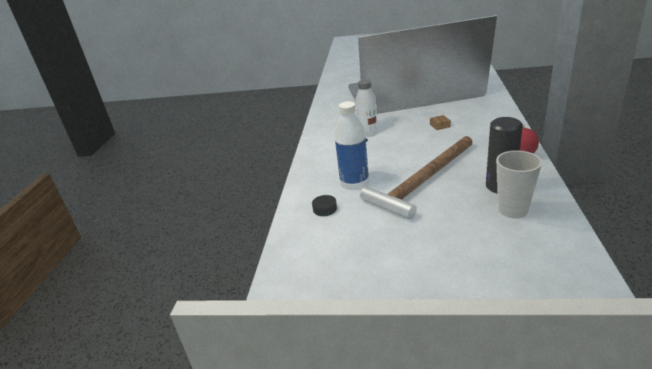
Compare the depth of the bottle at (350,148) and the cup at (517,181). Which is farther?
Options: the cup | the bottle
=> the bottle
From the camera, how far is the cap at (324,205)?
Options: 21 inches | 55 inches | 34 inches | 89 inches
=> 34 inches
From this vantage point, how far off is the spot at pixel (386,146)?
Options: 121 inches | 85 inches | 42 inches | 60 inches
=> 42 inches
the depth at the spot at pixel (492,73)?
Options: 12 inches | 113 inches | 26 inches | 54 inches
=> 54 inches
How far is the spot at pixel (374,199) from where the picture was taken?
Options: 34 inches | 57 inches
=> 34 inches
